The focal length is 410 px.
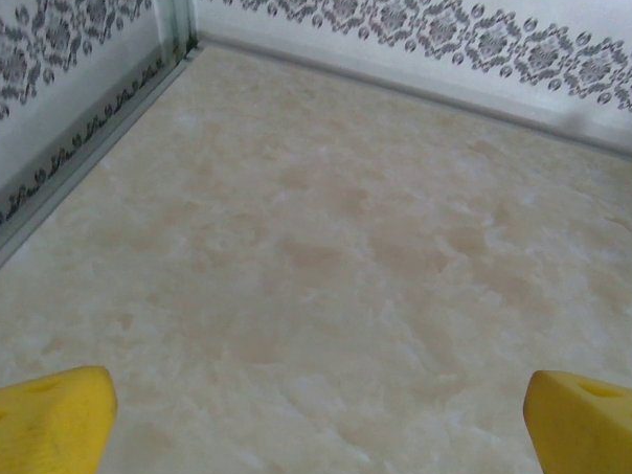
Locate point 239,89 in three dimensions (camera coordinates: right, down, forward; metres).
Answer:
(-0.090, -0.172, 0.481)

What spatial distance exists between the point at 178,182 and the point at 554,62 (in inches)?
17.38

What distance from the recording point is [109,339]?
286 millimetres

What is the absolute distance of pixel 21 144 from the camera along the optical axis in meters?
0.379

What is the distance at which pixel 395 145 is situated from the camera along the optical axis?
0.453m

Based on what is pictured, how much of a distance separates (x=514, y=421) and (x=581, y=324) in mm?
114

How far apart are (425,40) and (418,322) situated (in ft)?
1.159

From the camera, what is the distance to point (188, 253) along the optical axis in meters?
0.336

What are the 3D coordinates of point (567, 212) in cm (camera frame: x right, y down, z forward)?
(26.0, -2.5, 42.1)

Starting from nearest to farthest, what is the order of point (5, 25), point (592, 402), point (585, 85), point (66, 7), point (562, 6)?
point (592, 402) < point (5, 25) < point (66, 7) < point (562, 6) < point (585, 85)

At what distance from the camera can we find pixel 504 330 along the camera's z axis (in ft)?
1.077

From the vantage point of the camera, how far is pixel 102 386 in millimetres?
90

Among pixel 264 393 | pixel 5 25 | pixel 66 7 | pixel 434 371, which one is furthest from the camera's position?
pixel 66 7

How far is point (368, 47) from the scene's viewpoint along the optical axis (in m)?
0.519

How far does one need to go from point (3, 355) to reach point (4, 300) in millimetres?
43

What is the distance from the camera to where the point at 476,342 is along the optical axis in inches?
12.55

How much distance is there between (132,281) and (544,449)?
297 millimetres

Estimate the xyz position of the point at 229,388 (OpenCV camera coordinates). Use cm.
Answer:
(-5.8, 10.2, 27.6)

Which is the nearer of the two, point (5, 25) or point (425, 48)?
point (5, 25)

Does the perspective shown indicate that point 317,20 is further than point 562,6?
Yes

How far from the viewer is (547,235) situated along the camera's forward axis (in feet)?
1.304

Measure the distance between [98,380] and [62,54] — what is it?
421 millimetres

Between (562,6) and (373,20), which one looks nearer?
(562,6)
